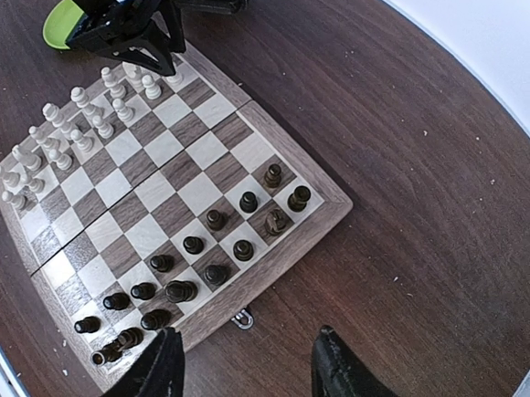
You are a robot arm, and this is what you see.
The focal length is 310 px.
For the jaws to reach the white pawn @ (153, 90), they need to travel 9.4 cm to the left, 4.5 cm up and 25.0 cm forward.
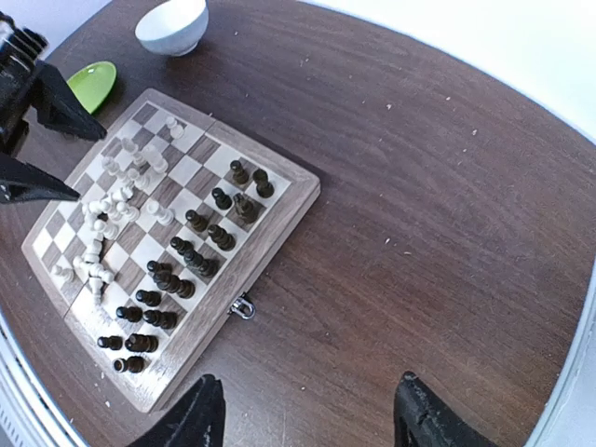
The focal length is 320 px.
For the jaws to reach the board @ (199, 157), they need to travel 11.3 cm to the left, 1.9 cm up and 26.2 cm forward.
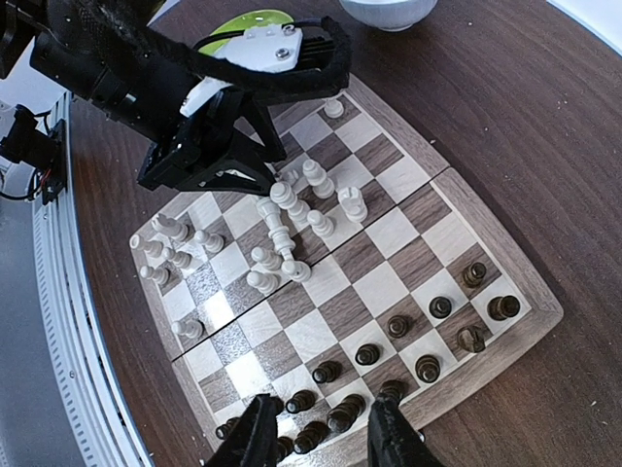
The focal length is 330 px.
For the jaws to reach the white bowl @ (387, 15), they need to travel 6.8 cm to the right, 17.3 cm up and 27.6 cm forward.
